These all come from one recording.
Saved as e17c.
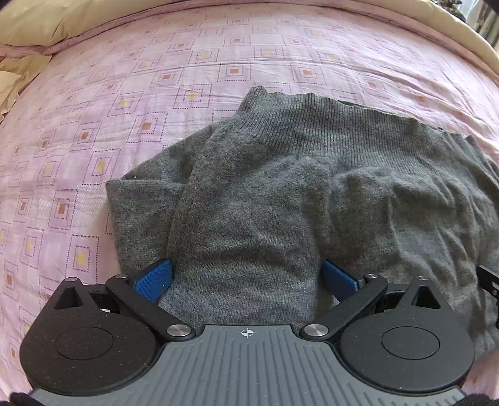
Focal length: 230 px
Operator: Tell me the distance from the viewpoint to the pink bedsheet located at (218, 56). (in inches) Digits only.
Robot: 9.0
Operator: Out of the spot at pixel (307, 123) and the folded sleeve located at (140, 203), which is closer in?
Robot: folded sleeve located at (140, 203)
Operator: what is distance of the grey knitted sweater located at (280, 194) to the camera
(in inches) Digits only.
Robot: 5.8
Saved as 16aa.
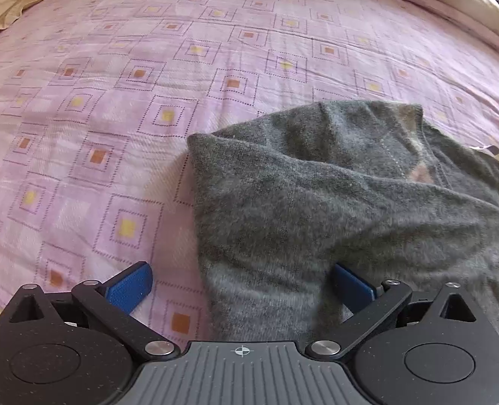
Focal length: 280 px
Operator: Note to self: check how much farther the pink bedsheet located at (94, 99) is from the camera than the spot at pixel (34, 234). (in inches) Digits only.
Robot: 1.7
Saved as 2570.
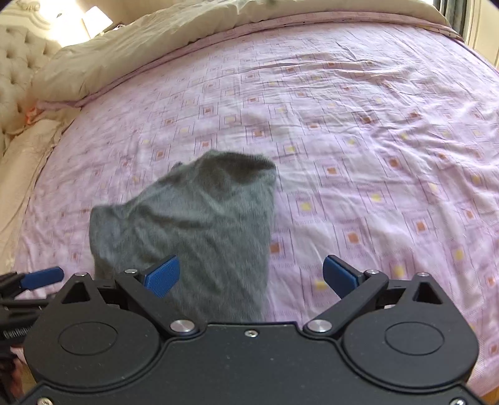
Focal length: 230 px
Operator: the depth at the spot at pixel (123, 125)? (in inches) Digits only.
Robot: 17.4
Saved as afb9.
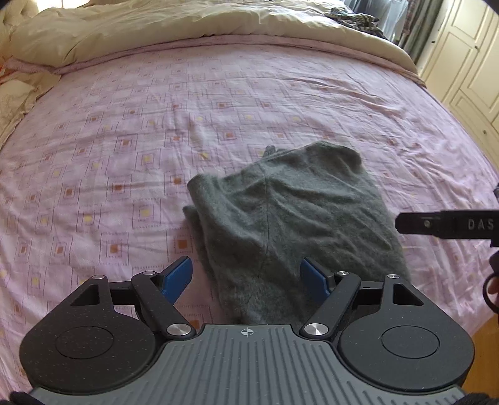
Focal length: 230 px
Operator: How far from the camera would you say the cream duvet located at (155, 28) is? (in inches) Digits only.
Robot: 18.7
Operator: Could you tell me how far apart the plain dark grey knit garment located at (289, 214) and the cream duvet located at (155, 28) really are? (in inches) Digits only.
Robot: 25.9
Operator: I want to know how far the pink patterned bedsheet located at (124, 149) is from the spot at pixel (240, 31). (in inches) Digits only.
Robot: 21.7
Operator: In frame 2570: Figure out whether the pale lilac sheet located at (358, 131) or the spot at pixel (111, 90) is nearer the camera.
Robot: pale lilac sheet located at (358, 131)
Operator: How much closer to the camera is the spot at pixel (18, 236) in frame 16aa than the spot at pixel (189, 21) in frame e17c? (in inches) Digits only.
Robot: 6.5
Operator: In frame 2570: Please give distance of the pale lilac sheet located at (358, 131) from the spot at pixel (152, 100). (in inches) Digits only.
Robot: 17.6
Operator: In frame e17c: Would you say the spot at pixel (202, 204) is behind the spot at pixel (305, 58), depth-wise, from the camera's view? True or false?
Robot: false
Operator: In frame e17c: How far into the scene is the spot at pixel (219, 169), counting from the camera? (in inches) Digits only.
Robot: 6.1
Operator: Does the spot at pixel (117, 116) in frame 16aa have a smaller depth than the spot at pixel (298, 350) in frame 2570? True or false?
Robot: false
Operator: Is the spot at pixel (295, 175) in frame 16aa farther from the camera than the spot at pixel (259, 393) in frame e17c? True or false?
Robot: true
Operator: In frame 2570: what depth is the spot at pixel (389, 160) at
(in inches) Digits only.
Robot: 9.7
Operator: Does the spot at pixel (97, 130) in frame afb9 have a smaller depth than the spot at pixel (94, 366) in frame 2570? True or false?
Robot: false
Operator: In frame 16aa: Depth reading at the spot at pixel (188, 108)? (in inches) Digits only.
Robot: 6.8
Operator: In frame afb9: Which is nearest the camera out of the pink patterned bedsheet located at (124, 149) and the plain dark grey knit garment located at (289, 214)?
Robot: plain dark grey knit garment
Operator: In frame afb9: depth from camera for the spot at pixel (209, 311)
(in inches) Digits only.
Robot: 7.3
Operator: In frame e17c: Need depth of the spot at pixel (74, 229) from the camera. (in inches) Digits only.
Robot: 6.0
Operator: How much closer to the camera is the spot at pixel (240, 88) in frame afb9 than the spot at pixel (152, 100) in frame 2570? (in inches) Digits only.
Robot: 2.8
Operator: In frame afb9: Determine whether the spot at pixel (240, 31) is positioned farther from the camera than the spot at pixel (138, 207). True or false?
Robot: true
